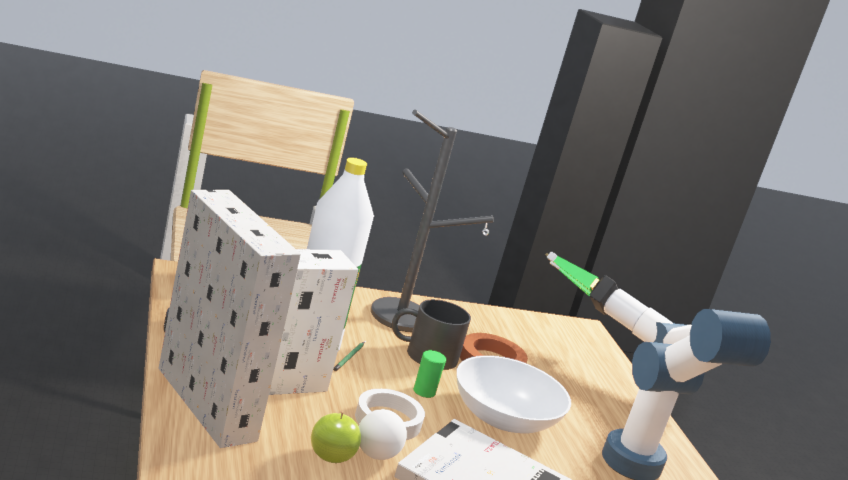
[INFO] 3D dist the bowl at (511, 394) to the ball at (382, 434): 0.3 m
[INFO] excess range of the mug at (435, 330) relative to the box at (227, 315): 0.4 m
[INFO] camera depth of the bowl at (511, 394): 1.6 m
